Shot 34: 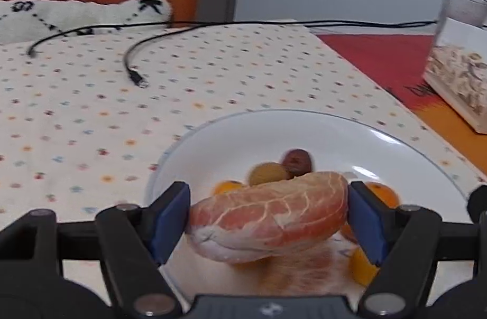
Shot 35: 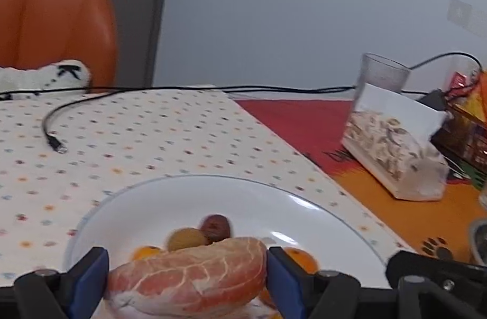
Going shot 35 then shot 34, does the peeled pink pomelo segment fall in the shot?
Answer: no
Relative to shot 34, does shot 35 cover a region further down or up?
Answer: up
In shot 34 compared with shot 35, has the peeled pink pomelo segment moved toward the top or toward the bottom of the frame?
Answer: toward the top
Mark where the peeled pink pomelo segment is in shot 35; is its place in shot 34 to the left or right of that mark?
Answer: right
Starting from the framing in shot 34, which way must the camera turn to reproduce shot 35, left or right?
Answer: right
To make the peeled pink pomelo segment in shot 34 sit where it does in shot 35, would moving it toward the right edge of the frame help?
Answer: no
